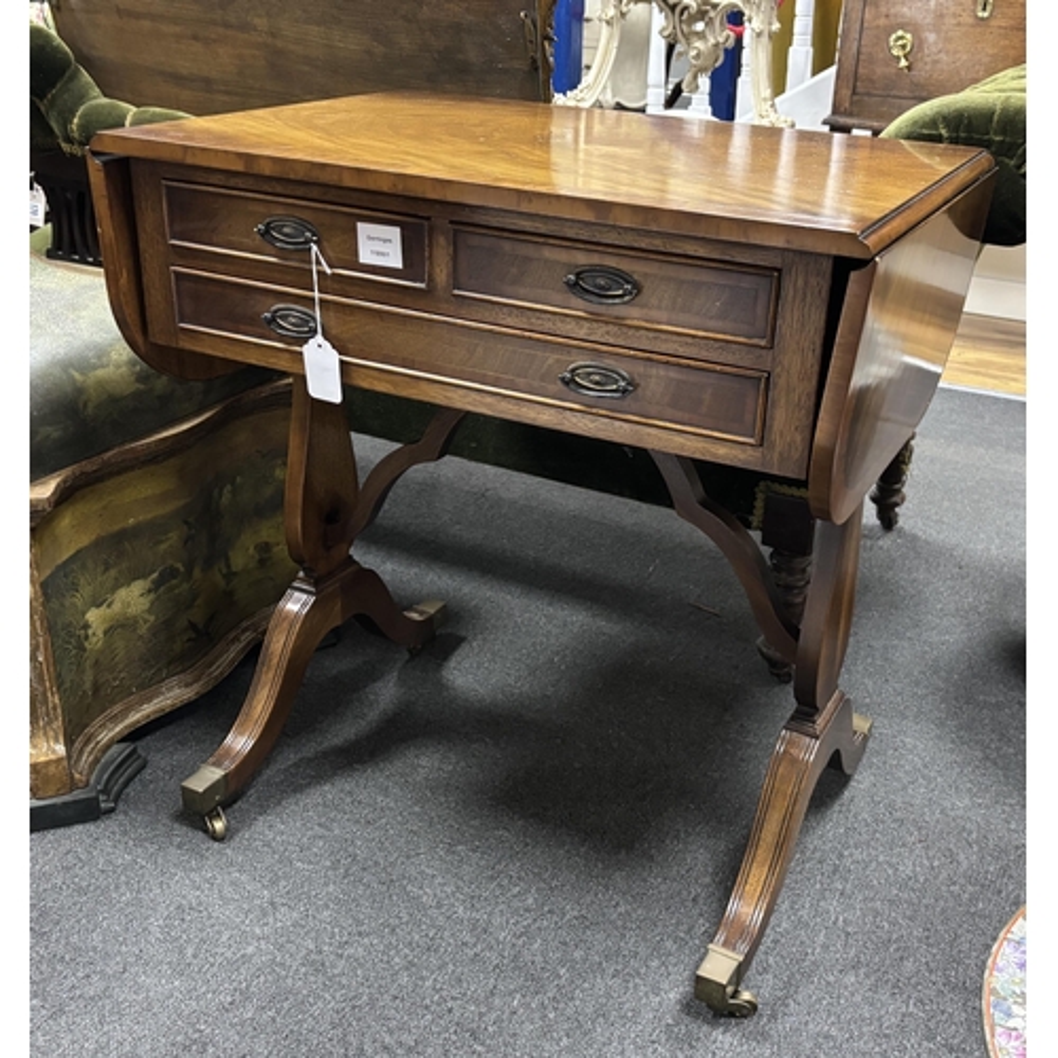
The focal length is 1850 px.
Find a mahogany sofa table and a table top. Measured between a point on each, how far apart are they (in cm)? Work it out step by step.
Mahogany sofa table: at (559, 341), depth ≈ 148.8 cm
Table top: at (587, 163), depth ≈ 153.8 cm
Gap in the image plane ≈ 15.5 cm
Depth gap = 153.8 - 148.8 = 5.0 cm
Distance = √(gap in the image plane² + depth gap²) = √(15.5² + 5.0²) = 16.3 cm
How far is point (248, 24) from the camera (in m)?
2.214
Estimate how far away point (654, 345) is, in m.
1.453
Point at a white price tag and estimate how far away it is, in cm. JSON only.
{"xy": [322, 369], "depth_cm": 160.3}
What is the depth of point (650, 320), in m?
1.450
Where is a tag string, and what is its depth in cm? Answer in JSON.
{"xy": [316, 288], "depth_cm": 157.4}
